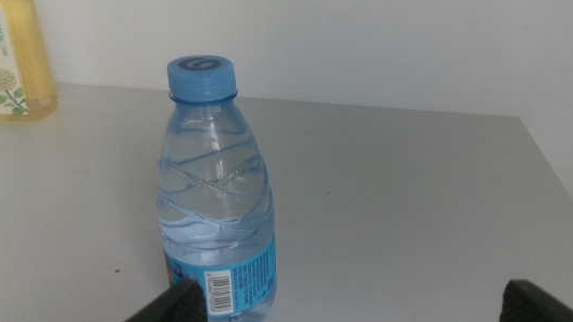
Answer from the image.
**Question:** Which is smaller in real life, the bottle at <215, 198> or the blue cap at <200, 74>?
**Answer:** the blue cap

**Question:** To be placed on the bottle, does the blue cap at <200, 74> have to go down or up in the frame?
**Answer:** down

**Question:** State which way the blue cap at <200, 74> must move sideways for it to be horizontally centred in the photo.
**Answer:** right

